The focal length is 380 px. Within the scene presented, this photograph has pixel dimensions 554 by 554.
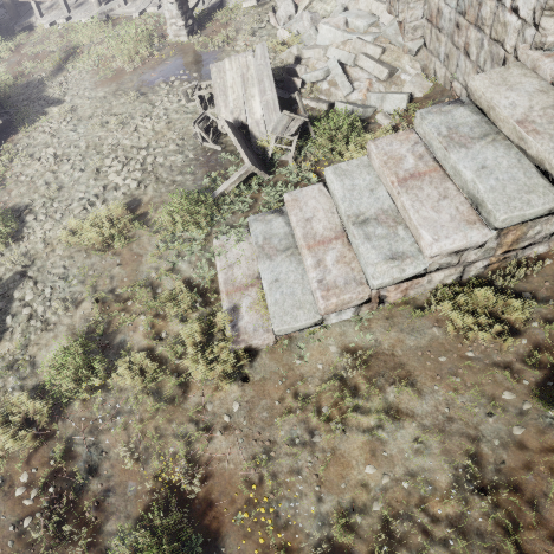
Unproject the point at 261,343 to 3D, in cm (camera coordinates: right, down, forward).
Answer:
(-26, 103, 569)

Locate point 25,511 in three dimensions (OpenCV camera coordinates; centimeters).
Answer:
(-348, 325, 484)

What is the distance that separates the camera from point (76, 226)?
7841 mm

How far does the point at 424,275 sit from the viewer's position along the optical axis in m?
5.19

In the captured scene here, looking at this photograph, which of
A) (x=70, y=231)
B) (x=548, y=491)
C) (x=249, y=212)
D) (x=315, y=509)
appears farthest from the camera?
(x=70, y=231)

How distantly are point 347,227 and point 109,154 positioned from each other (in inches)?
270

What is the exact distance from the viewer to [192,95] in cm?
1038

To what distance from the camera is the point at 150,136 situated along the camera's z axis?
9.58 meters

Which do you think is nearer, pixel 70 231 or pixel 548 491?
pixel 548 491

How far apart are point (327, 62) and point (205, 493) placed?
8.89 metres

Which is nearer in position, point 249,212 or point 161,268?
point 161,268

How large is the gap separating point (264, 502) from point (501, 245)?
4.51m

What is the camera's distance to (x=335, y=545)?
4266 millimetres

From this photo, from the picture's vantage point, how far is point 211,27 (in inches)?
507

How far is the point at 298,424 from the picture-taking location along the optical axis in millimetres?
5098

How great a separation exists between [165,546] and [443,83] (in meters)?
9.29

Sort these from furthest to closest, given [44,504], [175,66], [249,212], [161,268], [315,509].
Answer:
[175,66] → [249,212] → [161,268] → [44,504] → [315,509]

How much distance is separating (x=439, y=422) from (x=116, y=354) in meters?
4.84

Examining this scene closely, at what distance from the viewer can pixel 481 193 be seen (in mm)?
4855

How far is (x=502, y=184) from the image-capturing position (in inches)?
191

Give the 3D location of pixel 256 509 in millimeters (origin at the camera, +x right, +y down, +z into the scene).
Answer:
(-279, 3031, 4717)

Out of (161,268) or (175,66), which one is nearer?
(161,268)

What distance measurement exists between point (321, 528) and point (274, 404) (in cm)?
163
